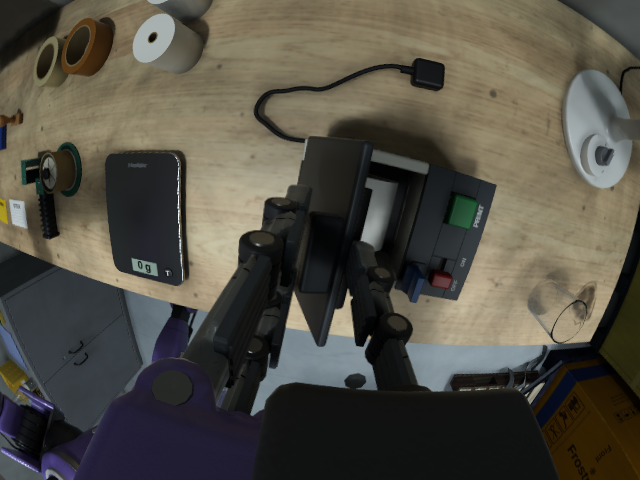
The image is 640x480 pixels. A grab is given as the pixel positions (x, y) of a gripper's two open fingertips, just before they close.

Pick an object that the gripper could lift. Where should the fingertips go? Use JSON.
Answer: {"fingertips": [[535, 324], [572, 284]]}

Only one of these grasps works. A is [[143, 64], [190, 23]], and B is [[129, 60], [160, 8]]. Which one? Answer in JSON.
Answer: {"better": "A", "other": "slips"}

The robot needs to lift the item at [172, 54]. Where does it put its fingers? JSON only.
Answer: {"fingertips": [[149, 71], [182, 16]]}

